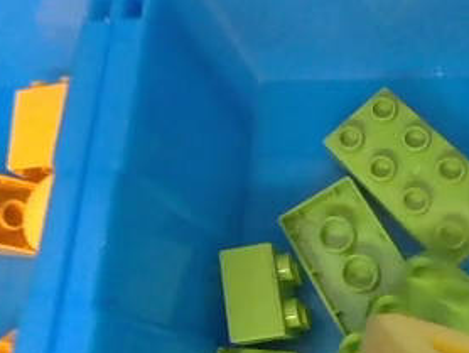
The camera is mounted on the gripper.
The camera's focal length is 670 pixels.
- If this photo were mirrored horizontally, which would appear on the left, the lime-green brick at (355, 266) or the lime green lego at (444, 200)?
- the lime green lego
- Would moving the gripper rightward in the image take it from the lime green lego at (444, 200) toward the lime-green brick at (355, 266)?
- no
